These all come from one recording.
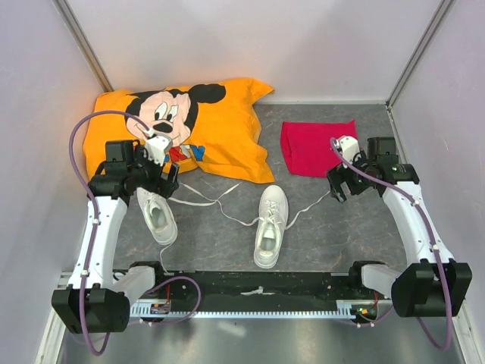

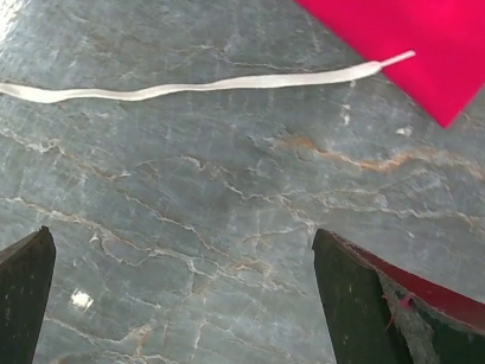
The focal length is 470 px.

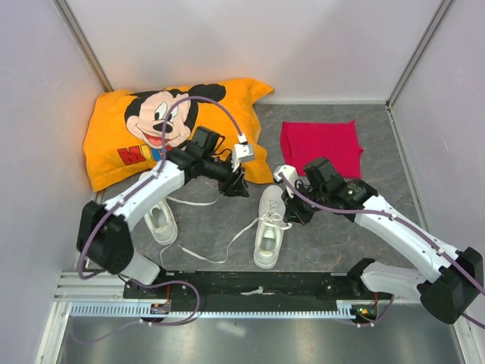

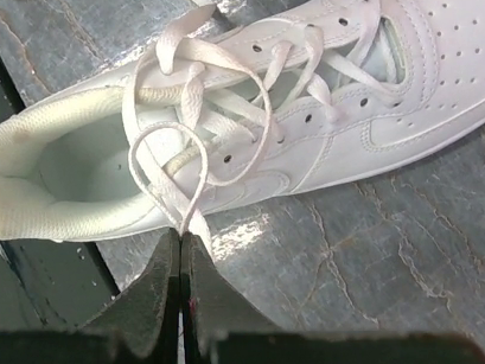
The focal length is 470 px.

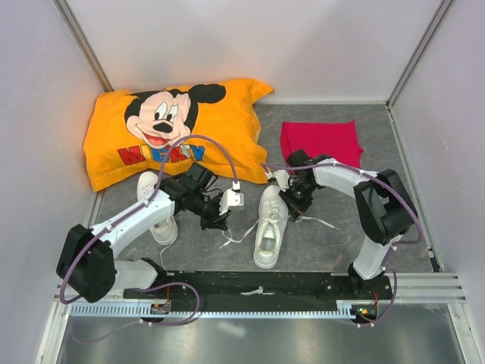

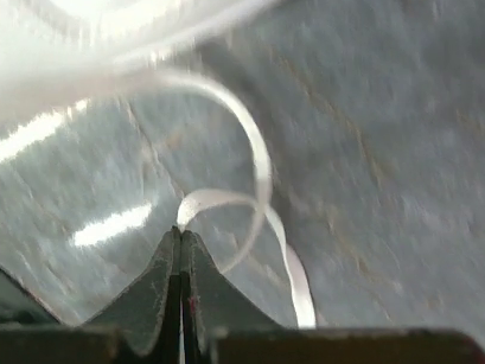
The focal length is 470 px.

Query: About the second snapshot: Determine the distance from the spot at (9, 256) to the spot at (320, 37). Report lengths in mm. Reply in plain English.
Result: I get 224 millimetres.
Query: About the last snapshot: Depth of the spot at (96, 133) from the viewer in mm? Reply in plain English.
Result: Estimated at 175 millimetres.
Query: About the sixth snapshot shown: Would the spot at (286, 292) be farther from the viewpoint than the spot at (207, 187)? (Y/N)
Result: Y
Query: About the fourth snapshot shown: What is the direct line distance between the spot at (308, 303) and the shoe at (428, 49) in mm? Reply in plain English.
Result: Just about 164 millimetres.
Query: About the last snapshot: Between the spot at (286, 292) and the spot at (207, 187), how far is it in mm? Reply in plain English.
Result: They're about 66 millimetres apart.
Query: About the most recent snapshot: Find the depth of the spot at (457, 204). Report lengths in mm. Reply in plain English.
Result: It's roughly 164 millimetres from the lens.
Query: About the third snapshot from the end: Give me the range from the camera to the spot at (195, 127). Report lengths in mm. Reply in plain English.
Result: About 177 millimetres from the camera.
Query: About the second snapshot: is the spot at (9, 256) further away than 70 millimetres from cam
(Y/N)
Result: Y
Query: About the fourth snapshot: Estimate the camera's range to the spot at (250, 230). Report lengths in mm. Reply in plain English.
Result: 293 millimetres from the camera.
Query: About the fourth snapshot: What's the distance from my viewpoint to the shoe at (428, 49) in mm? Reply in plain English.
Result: It's 201 millimetres away.
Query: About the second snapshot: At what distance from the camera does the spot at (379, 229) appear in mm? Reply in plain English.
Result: That's 315 millimetres.
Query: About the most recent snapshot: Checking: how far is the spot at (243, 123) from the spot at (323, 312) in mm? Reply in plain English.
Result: Around 103 millimetres, point to point.
